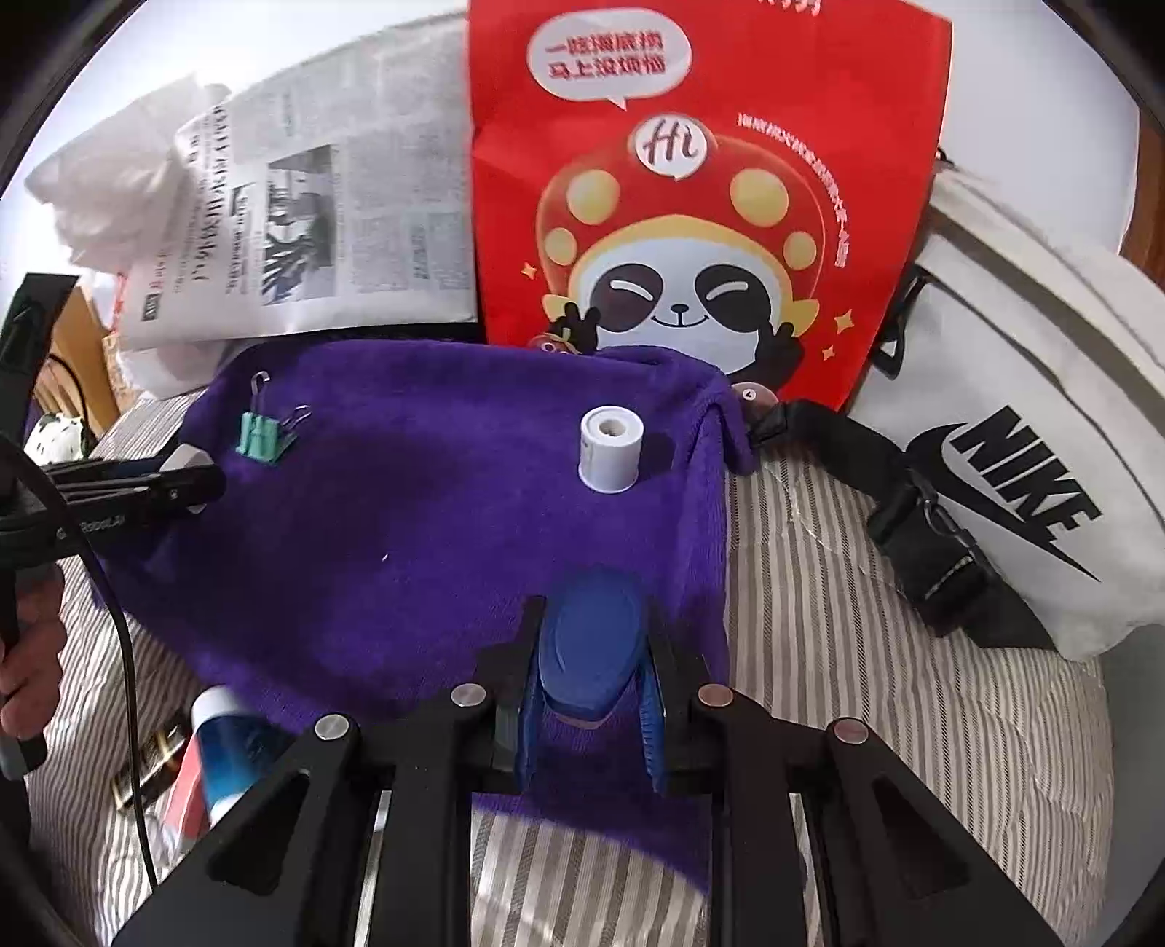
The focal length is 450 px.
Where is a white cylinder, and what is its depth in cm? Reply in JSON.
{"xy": [612, 432], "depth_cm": 21.1}
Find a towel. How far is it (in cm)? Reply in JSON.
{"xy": [349, 573], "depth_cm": 18.1}
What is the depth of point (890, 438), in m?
0.219
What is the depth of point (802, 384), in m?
0.235
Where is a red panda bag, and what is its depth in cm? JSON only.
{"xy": [701, 179], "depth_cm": 16.6}
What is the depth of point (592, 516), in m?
0.209
